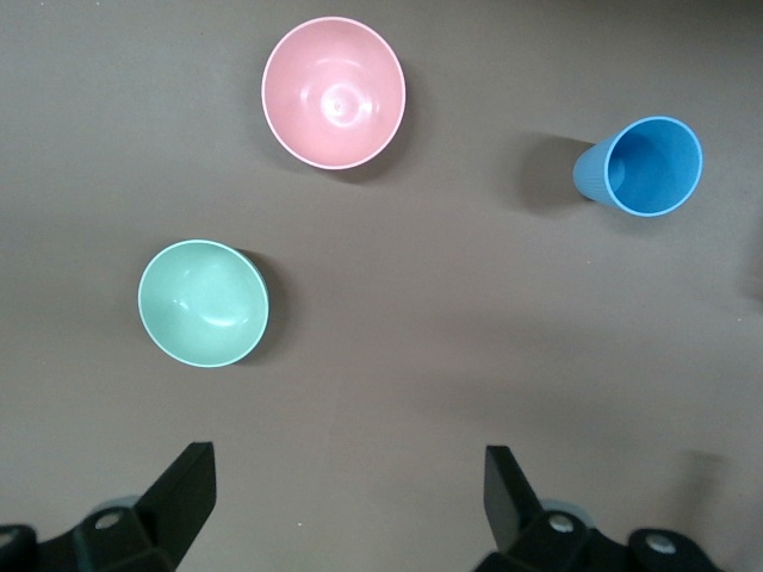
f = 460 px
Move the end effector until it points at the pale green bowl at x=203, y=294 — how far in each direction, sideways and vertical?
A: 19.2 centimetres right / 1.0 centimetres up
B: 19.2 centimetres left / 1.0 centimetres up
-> B
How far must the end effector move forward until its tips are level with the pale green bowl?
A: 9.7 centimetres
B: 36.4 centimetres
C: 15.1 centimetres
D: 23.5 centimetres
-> B
